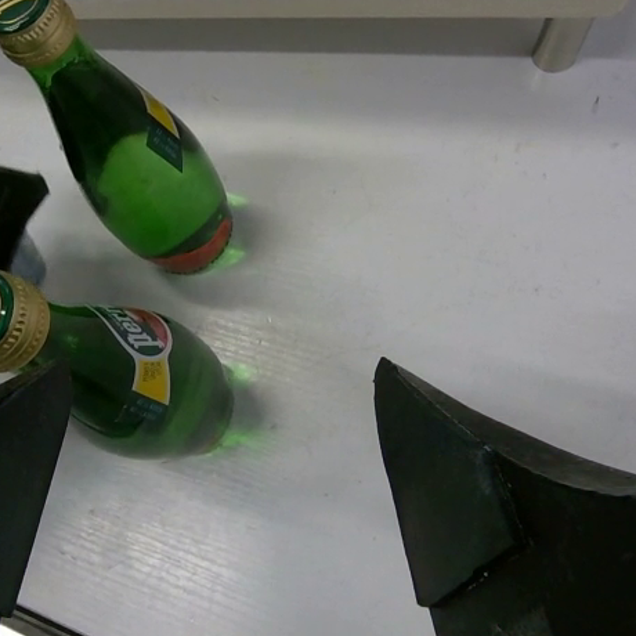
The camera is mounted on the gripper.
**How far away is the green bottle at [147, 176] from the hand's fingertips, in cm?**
I'd put it at 13 centimeters.

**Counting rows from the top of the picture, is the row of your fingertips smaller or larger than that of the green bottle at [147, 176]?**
The row number is larger for the fingertips.

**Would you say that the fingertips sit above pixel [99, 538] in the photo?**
Yes.

